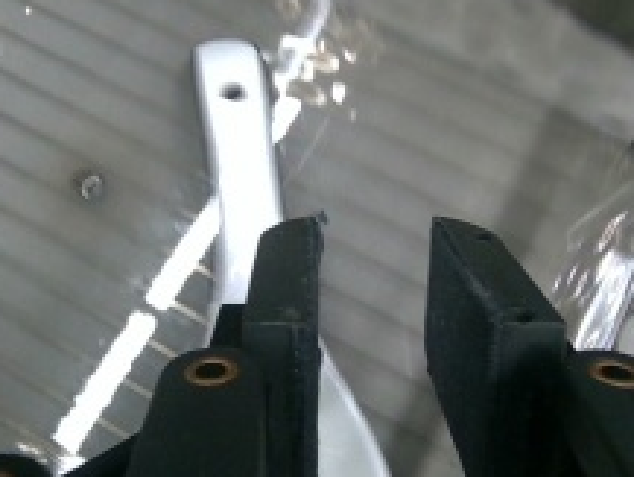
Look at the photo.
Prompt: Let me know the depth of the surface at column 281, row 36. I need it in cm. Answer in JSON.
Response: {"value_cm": 16.8}

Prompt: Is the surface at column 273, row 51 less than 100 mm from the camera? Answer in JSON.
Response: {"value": false}

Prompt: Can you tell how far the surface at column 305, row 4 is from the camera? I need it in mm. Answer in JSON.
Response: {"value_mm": 170}

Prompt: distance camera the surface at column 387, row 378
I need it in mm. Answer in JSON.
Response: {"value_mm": 148}

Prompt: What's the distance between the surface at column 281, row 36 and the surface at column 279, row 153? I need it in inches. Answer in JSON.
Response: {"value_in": 1.3}

